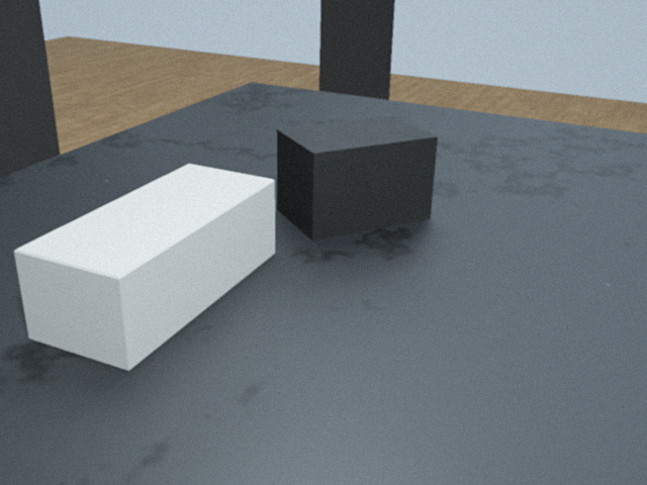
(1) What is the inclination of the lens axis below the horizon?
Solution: 25°
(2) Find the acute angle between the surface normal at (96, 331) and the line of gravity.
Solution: 90°
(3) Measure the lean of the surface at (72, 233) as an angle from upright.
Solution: 90°
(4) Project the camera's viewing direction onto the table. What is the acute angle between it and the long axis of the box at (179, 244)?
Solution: 24°
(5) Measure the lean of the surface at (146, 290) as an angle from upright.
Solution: 0°
